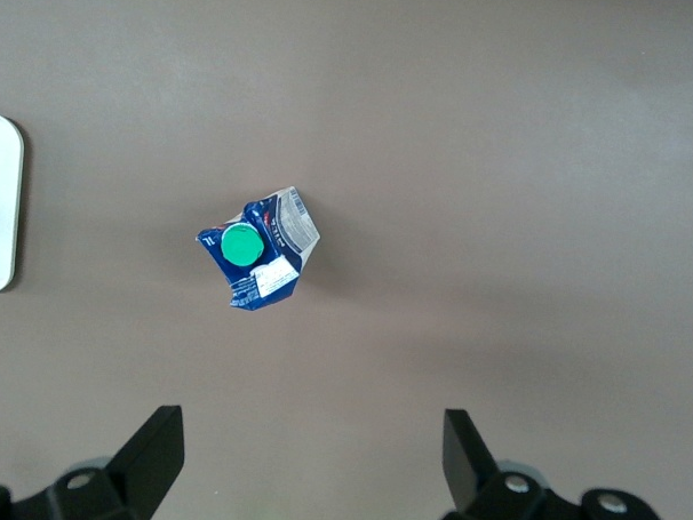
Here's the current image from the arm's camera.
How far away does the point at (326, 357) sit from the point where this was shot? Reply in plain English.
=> Approximately 0.576 m.
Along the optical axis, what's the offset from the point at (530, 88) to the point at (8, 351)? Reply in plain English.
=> It's 0.076 m deeper.
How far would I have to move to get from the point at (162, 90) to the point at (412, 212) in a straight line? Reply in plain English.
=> My estimate is 0.324 m.
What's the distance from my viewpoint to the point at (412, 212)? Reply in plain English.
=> Somewhere near 0.535 m.
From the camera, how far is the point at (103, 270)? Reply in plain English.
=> Roughly 0.555 m.
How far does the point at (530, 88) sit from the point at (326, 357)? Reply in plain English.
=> That's roughly 0.407 m.
